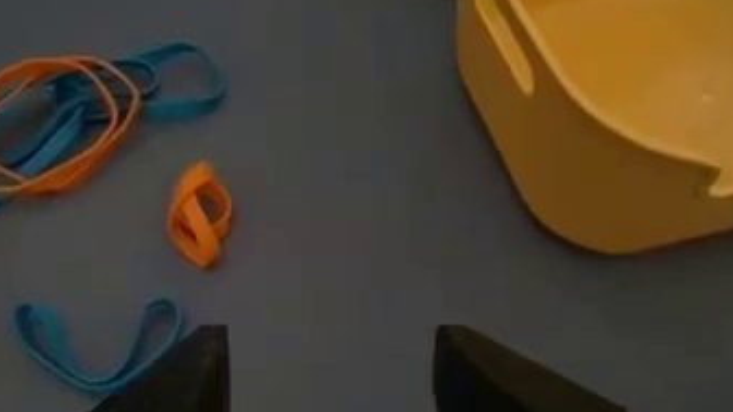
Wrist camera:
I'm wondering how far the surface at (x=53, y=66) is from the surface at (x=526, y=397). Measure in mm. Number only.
250

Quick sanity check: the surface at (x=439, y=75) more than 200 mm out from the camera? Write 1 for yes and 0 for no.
1

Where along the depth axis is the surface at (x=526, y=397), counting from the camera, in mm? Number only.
81

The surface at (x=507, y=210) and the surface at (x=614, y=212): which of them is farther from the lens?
surface at (x=507, y=210)

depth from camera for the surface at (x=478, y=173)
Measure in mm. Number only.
276

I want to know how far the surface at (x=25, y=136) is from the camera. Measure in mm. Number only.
272

